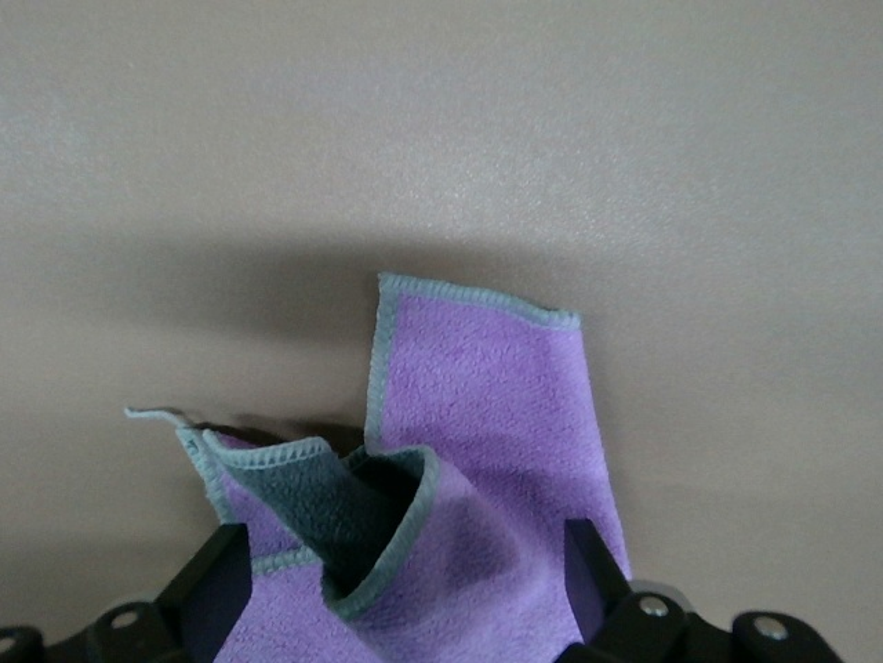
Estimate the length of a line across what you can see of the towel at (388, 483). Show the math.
Actual size: about 13.2 cm
Edge pixels: (219, 518), (599, 441)
Size in the image = sqrt((599 - 219)^2 + (518 - 441)^2) = 388 px
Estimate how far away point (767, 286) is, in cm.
16.7
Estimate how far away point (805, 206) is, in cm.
16.2
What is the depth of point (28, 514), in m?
0.186
